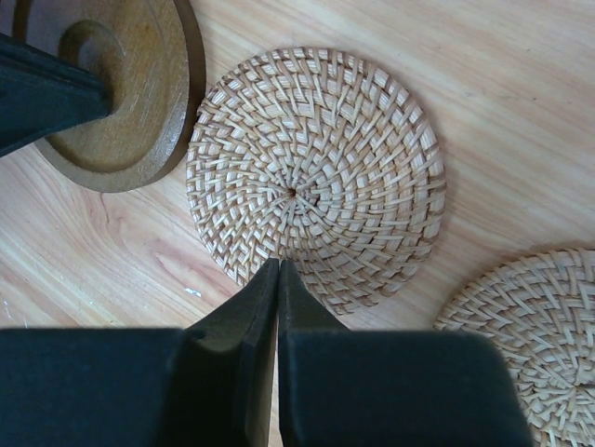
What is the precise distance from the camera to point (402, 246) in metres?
0.133

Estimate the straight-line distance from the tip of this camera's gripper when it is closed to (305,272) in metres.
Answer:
0.011

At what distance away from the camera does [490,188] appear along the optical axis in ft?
0.398

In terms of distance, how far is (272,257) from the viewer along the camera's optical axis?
0.507 ft

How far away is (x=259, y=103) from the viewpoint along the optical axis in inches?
5.42

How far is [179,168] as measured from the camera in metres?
0.165

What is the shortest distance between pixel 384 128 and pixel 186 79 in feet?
0.256

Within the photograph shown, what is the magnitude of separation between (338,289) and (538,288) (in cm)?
7.0

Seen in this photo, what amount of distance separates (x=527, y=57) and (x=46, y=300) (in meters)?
0.283

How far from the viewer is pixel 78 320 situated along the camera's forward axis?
22.7cm

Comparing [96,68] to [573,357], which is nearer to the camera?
[573,357]

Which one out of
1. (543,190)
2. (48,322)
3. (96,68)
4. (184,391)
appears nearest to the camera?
(184,391)

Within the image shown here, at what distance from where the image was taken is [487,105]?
0.115m

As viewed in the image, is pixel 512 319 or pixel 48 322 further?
pixel 48 322

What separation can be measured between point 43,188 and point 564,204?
248mm

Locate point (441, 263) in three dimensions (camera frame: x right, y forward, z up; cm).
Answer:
(5.4, 13.2, -1.5)

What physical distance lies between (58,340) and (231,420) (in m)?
0.040

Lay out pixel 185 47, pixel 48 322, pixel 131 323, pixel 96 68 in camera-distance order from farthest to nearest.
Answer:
pixel 48 322, pixel 131 323, pixel 96 68, pixel 185 47

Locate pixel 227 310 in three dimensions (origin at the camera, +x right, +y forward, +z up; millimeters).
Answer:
(-17, 91, -22)

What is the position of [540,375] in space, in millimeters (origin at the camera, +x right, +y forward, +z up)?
(87, 127, -55)

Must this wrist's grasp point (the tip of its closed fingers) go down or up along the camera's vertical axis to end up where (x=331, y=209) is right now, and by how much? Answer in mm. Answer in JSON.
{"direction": "up", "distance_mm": 24}

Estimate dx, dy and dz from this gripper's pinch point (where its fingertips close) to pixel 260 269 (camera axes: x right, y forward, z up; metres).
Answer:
(-0.006, -0.019, 0.002)

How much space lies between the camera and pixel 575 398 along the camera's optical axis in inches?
4.90

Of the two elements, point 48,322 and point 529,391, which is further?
point 48,322

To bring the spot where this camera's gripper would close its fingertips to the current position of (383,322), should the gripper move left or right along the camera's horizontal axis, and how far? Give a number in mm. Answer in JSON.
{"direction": "right", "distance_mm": 43}

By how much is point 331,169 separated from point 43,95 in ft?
0.388

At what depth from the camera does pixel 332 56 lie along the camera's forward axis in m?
0.126
